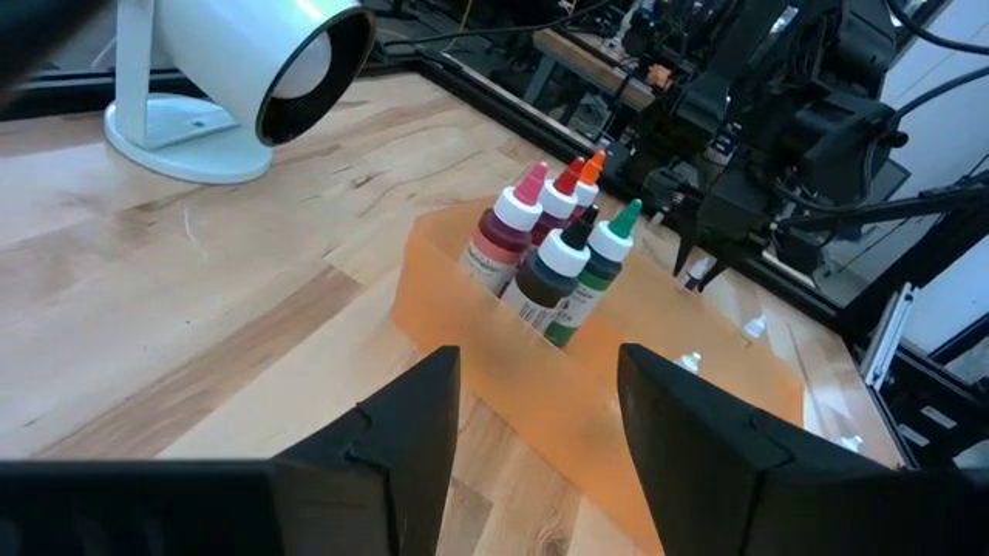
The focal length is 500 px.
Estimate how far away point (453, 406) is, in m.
0.096
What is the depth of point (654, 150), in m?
0.709
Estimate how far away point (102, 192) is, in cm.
30.0
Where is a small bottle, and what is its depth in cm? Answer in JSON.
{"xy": [544, 283], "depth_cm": 30.3}
